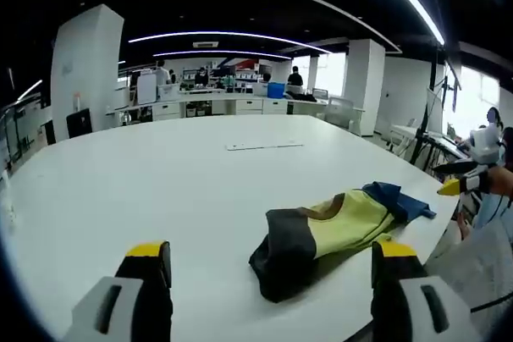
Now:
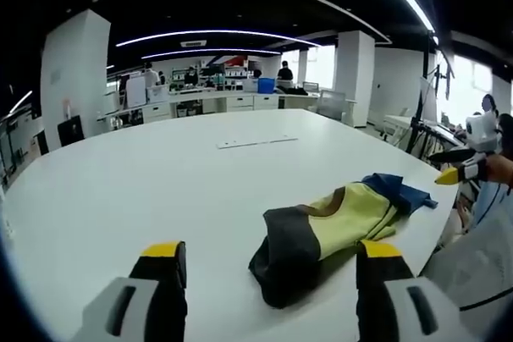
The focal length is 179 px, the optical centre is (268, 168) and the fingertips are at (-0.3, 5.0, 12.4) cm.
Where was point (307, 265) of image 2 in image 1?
[304, 263]
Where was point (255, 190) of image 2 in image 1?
[259, 191]
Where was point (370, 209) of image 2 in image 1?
[367, 215]
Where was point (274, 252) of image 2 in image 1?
[273, 250]
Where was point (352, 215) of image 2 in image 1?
[350, 220]
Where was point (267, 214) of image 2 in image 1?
[269, 214]
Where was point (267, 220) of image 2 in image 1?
[269, 219]
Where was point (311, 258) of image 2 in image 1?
[307, 257]
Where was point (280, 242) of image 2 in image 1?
[279, 241]
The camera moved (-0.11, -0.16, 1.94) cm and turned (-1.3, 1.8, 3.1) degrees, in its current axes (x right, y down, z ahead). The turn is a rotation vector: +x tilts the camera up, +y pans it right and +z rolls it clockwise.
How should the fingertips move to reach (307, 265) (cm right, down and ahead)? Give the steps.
Same point in image 1: (304, 263)
Lens distortion: too large to triangulate
Estimated depth: about 15.7 cm
Right of the camera: about 3.9 cm
Down from the camera: about 9.7 cm
Offset = (right, down, depth) - fingertips = (3.9, 9.7, 15.7) - (-0.3, 5.0, 12.4) = (4.2, 4.7, 3.3) cm
Is that point where the fingertips would close? no
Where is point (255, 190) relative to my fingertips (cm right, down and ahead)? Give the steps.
Same point in image 1: (259, 191)
Lens distortion: small
With the camera's turn undone = (259, 191) rotated by (1.3, -1.8, -3.1) degrees = (255, 188)
Disparity in y = 188 - 190 = -2 px, too small to triangulate
Estimated depth: about 36.4 cm
Right of the camera: about -2.8 cm
Down from the camera: about 4.4 cm
Offset = (right, down, depth) - fingertips = (-2.8, 4.4, 36.4) - (-0.3, 5.0, 12.4) = (-2.5, -0.6, 24.0) cm
Is that point where the fingertips would close? no
